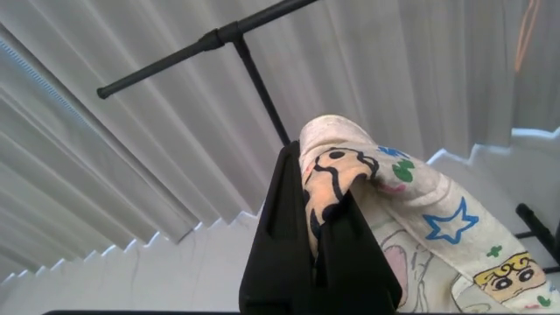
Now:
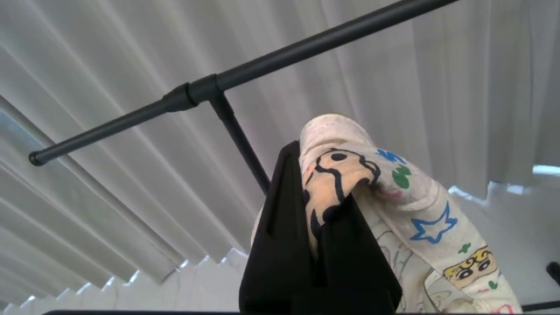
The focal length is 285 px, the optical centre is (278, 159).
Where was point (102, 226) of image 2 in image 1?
[127, 188]
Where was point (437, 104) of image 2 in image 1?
[423, 69]
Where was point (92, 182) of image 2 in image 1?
[119, 146]
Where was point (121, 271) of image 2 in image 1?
[142, 233]
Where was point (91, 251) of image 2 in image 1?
[116, 213]
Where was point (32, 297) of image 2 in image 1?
[62, 259]
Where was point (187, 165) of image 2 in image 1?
[203, 130]
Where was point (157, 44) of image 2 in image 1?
[178, 17]
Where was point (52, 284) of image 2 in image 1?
[81, 247]
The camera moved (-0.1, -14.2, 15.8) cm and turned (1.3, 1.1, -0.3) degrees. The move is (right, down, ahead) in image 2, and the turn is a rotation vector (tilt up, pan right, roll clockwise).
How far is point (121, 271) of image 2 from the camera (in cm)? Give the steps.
Match in image 1: (142, 233)
Lens distortion: small
Corrected for the turn = (142, 233) rotated by (-1.3, -1.1, 0.3) degrees = (134, 240)
Parallax in y = 240 - 271 = -31 px
Pixels from centre = 240 - 159 = 81 px
Depth = (focal length * move down - pixels from centre * move ahead) / parallax = (285 * (-14.2) - 81 * 15.8) / (-31) = (-4047 - 1279.8) / (-31) = -5326.8 / (-31) = 171.8 cm
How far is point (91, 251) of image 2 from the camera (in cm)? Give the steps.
Match in image 1: (116, 213)
Lens distortion: small
Corrected for the turn = (116, 213) rotated by (-1.3, -1.1, 0.3) degrees = (108, 219)
Parallax in y = 219 - 251 = -32 px
Pixels from centre = 219 - 159 = 60 px
Depth = (focal length * move down - pixels from centre * move ahead) / parallax = (285 * (-14.2) - 60 * 15.8) / (-32) = (-4047 - 948) / (-32) = -4995 / (-32) = 156.1 cm
